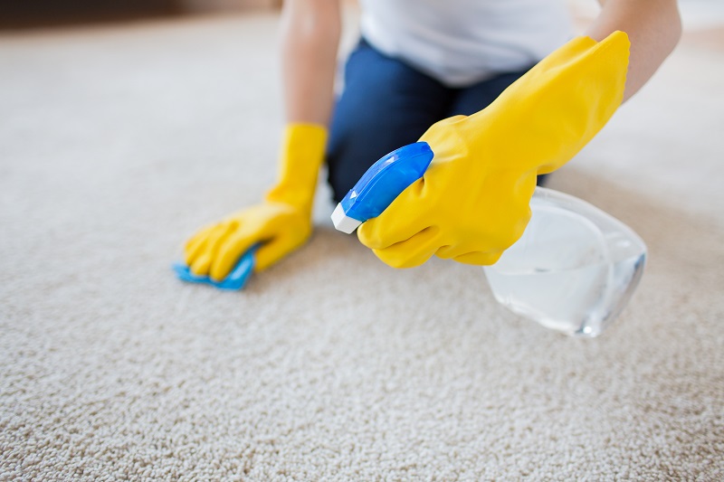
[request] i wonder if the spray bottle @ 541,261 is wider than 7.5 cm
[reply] yep
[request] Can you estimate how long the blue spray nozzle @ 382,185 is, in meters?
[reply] Estimated 0.089 m.
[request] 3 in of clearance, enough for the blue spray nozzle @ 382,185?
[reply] yep
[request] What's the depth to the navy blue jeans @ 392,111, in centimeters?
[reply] I'd estimate 92.5 cm.
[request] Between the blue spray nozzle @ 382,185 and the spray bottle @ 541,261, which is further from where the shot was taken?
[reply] The spray bottle is further.
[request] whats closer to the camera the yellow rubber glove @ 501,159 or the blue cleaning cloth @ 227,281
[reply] the yellow rubber glove
